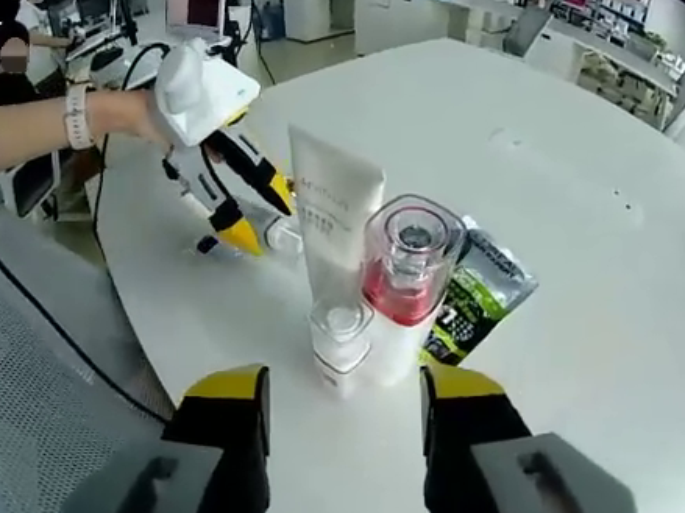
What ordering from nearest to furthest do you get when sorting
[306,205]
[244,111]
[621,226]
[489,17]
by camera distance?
[306,205] < [244,111] < [621,226] < [489,17]

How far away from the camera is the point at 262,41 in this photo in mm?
3276

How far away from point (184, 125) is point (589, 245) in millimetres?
456

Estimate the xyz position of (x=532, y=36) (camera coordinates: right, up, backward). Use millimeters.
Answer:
(1102, 1229, -1335)

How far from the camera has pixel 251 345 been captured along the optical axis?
0.28 meters

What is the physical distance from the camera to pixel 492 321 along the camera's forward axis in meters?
0.28

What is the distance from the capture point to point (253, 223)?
13.12 inches

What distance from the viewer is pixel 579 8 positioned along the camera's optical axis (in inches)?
103.44

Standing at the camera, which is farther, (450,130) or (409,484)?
(450,130)

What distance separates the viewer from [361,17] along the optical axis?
252.1 centimetres

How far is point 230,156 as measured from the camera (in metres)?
0.30

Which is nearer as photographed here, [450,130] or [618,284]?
[618,284]

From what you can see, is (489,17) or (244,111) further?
(489,17)

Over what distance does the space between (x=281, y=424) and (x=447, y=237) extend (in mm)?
196

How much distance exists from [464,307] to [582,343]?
0.444 ft

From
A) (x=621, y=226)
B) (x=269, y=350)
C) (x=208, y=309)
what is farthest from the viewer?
(x=621, y=226)

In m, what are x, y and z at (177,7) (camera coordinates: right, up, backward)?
(-0.401, 0.576, -0.537)

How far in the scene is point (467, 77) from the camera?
67.1cm

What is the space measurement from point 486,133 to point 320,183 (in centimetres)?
45.6

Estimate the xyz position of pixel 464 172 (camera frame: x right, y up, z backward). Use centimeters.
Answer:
(16.9, 11.4, -42.4)

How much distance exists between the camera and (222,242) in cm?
35.4

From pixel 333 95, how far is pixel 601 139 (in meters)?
0.58

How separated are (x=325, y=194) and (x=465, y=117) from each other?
49.0cm
